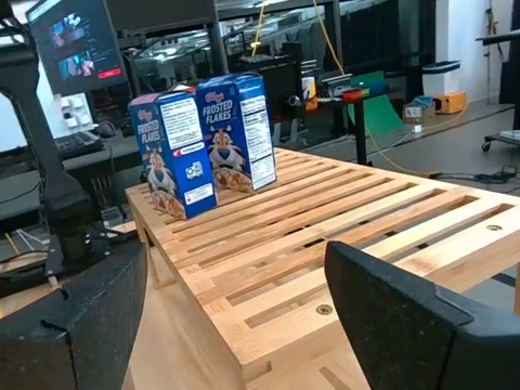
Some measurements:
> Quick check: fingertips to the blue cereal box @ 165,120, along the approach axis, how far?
24.8 cm
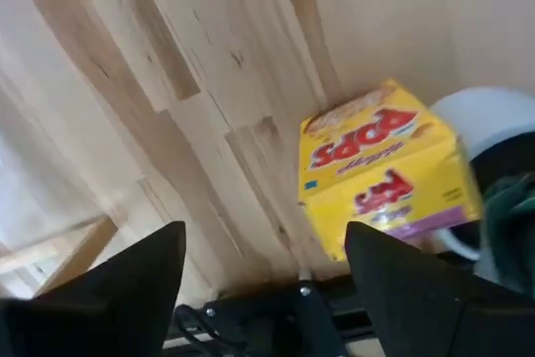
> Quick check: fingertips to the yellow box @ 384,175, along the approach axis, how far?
3.7 cm
